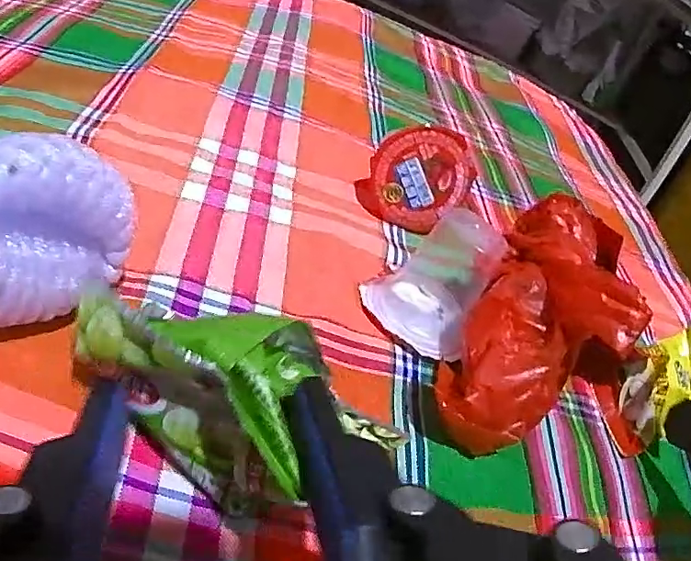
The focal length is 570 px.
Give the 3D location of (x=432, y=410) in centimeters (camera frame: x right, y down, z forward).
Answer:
(3.0, 4.3, 18.3)

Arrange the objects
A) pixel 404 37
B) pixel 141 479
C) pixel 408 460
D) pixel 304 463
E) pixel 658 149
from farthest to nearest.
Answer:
pixel 658 149
pixel 404 37
pixel 408 460
pixel 141 479
pixel 304 463

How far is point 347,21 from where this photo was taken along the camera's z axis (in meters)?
0.418

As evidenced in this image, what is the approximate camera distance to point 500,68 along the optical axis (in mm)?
499

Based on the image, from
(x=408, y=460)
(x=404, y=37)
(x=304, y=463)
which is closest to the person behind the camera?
(x=304, y=463)

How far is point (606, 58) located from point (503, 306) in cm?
118.3

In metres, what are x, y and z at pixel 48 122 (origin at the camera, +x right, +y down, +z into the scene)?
(-0.117, -0.064, 0.197)

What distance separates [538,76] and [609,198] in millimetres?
887

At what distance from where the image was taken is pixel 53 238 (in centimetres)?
12.1

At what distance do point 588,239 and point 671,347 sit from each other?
7.2 cm

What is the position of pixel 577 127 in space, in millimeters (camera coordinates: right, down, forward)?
(228, -139, 495)

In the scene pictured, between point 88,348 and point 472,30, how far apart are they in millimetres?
1207

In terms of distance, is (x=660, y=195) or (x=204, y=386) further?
(x=660, y=195)

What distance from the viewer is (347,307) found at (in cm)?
19.7

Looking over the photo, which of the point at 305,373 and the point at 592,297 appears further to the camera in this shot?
the point at 592,297

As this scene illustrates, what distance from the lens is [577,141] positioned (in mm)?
464

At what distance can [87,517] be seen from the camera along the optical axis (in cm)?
7.3

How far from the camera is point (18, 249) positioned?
109 millimetres

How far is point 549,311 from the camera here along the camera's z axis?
7.05 inches

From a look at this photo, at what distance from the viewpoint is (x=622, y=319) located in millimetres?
176

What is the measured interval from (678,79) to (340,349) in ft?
4.364

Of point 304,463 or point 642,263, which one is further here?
point 642,263

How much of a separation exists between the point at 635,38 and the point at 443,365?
4.410ft
